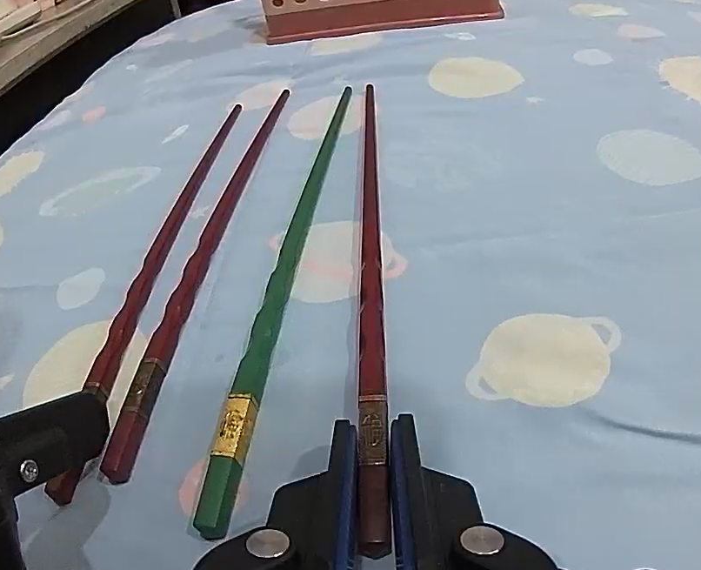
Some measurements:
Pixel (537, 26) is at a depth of 33.3 centimeters.
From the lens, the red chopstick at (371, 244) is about 18.3 centimeters away.
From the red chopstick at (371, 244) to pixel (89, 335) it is 10.8 centimeters.
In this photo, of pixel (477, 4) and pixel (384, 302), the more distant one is pixel (477, 4).
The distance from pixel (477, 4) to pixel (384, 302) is 30.0 centimeters.
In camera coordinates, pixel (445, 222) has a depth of 18.8 centimeters.
